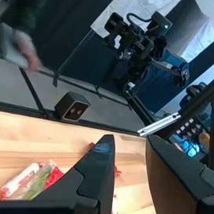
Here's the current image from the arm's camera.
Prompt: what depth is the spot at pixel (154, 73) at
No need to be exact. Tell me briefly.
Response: Roughly 102 cm from the viewpoint.

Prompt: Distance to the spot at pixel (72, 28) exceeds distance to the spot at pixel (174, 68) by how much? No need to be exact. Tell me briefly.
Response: Depth difference is 73 cm.

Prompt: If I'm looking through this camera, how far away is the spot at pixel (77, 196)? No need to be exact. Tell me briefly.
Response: It's 6 cm away.

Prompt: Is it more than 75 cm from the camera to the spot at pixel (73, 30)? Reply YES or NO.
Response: YES

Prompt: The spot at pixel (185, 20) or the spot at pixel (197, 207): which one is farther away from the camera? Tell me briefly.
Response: I'd go with the spot at pixel (185, 20).

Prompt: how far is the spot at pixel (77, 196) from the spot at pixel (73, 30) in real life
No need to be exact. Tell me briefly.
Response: They're about 174 cm apart.

